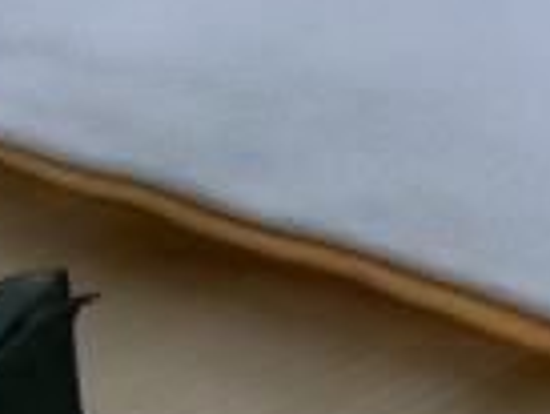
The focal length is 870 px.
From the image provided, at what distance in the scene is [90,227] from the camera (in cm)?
16.8

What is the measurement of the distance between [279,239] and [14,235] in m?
0.05

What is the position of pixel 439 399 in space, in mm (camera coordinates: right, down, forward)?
(30, 35, 154)

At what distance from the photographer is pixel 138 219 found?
0.561ft

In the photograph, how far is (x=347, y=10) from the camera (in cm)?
17.2

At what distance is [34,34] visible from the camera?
0.530 ft

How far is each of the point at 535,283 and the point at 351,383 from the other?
3.7 cm

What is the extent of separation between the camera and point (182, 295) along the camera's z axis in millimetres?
162

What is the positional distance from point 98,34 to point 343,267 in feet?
0.20

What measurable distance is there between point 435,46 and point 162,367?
8.1 cm

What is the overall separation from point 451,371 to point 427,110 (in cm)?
4.9

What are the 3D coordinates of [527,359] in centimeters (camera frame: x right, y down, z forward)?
(4.8, 2.9, 16.1)

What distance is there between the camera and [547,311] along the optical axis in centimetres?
14.5

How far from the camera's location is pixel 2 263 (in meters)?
0.16

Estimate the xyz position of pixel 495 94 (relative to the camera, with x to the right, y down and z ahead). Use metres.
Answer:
(0.043, -0.022, 0.167)

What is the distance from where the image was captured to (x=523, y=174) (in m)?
0.16

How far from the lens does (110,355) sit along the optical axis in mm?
153

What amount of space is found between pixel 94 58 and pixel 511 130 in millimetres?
78
